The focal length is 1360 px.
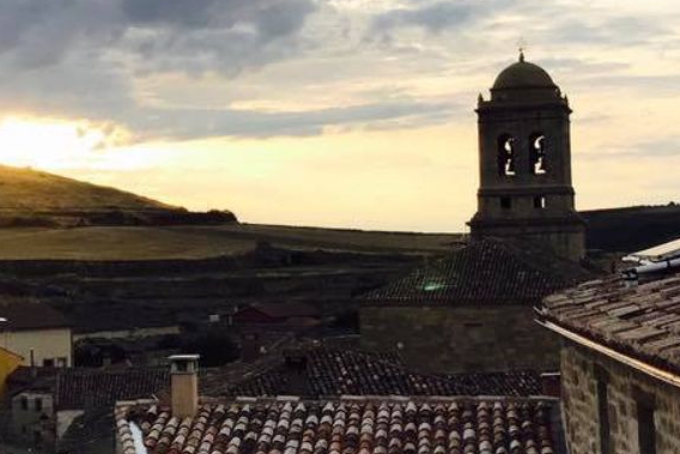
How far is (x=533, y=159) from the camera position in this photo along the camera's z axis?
148ft

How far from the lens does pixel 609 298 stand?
12243 millimetres

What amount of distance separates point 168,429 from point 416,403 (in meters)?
3.08

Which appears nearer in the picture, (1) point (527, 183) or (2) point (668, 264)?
(2) point (668, 264)

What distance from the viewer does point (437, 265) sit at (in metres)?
39.2

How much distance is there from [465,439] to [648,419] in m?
5.17

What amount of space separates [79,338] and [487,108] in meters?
40.1

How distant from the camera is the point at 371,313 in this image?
125 feet

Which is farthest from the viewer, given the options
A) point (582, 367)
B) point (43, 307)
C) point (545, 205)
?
point (43, 307)

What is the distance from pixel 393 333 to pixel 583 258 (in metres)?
11.0

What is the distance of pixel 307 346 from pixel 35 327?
130 ft

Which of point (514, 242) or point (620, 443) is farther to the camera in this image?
point (514, 242)

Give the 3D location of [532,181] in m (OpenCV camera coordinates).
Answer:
(6.26, -1.48, 44.83)

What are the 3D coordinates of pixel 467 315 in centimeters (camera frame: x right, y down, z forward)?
(351, 245, 3776)

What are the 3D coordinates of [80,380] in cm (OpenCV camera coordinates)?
(-956, 566, 4957)

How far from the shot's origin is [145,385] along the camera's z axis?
46.5 m

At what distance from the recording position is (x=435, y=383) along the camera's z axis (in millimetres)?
30636

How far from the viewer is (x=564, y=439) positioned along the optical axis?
50.5ft

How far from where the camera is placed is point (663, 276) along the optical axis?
12.4 meters

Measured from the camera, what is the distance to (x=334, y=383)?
30588 mm

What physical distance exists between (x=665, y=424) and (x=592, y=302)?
101 inches

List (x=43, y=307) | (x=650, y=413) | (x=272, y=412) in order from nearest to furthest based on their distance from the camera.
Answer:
(x=650, y=413), (x=272, y=412), (x=43, y=307)

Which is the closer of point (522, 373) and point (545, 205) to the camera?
point (522, 373)
